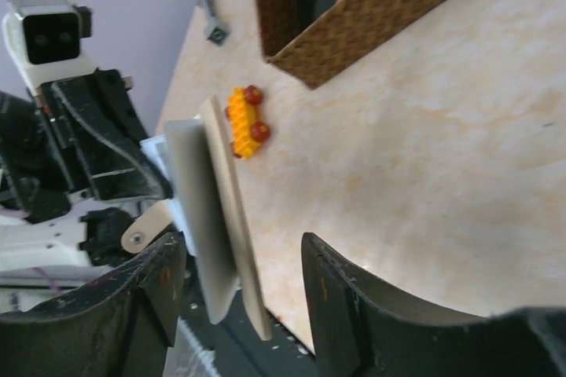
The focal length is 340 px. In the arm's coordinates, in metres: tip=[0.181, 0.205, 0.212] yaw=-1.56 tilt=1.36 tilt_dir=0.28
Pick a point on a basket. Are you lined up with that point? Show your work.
Basket: at (313, 54)
Spot straight below the gripper: (437, 274)
Error right in the image ≈ -0.058 m
Error up in the image ≈ 0.226 m
Image right, in the arm's axes = (cos(yaw), sin(yaw)) = (cos(-1.56), sin(-1.56)) = (0.011, -1.000)
Image up, in the arm's axes = (-sin(yaw), cos(yaw)) = (1.000, 0.011)
Move = error right × image right + error up × image up = -0.058 × (0.011, -1.000) + 0.226 × (1.000, 0.011) = (0.225, 0.060) m
Target = tip + move = (0.181, 0.205) + (0.225, 0.060) = (0.406, 0.265) m
Distance to move = √(0.225² + 0.060²) = 0.233 m
Lined up (within 0.02 m)? 0.233 ≥ 0.02, so no
